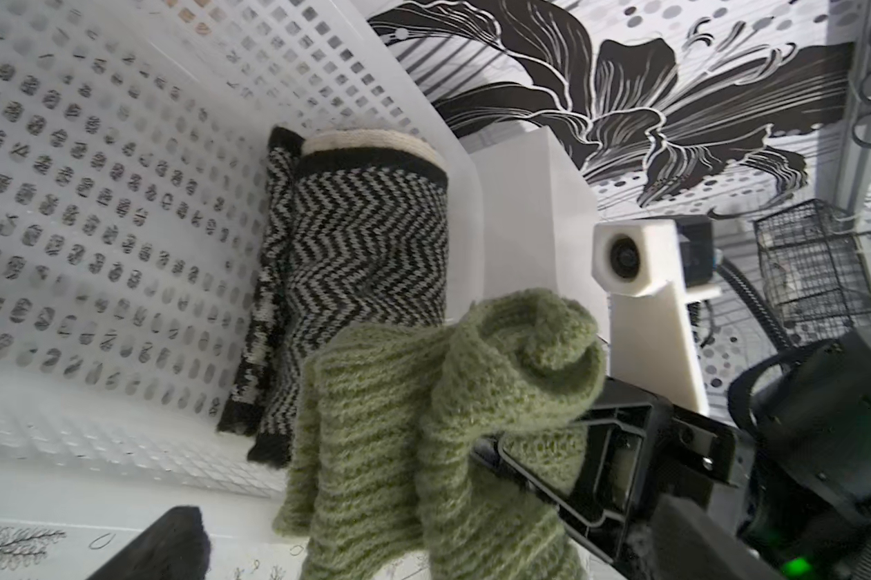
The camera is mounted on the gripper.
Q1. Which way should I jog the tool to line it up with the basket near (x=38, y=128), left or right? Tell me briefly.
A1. Looks like left.

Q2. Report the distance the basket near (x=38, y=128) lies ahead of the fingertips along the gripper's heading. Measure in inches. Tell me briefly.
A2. 6.9 inches from the fingertips.

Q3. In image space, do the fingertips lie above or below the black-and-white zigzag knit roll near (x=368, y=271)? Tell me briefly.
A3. In the image, the fingertips are below the black-and-white zigzag knit roll near (x=368, y=271).

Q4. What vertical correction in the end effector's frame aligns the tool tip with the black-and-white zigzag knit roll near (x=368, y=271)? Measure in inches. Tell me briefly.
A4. It's 2.2 inches down in the gripper's frame.

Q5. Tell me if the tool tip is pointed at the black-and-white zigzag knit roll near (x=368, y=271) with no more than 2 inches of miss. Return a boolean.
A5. False

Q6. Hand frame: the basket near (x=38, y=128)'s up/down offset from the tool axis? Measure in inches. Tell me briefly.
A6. Shift 1.4 inches up to line up.

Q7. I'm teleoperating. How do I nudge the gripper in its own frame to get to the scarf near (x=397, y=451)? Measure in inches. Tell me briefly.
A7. It's 0.3 inches left, 1.7 inches down and 2.2 inches forward.

